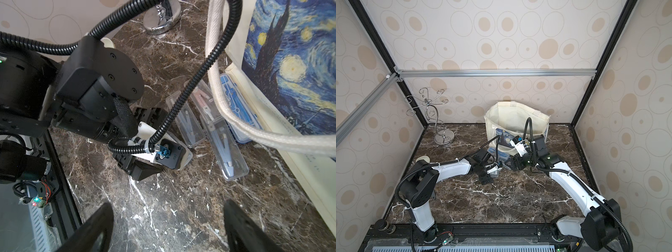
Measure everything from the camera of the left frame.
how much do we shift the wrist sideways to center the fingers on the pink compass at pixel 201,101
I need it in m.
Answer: 0.073 m right
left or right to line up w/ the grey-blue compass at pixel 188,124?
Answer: right
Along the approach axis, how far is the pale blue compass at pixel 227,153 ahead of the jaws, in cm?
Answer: 16.2 cm
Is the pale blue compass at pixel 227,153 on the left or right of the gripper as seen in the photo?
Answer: right
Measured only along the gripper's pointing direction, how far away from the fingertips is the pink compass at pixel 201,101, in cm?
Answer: 24.4 cm
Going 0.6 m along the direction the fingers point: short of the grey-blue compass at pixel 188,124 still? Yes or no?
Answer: no
